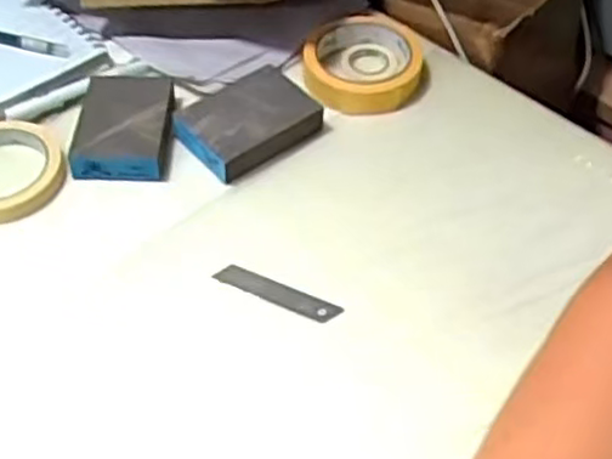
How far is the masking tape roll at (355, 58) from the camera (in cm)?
69.0
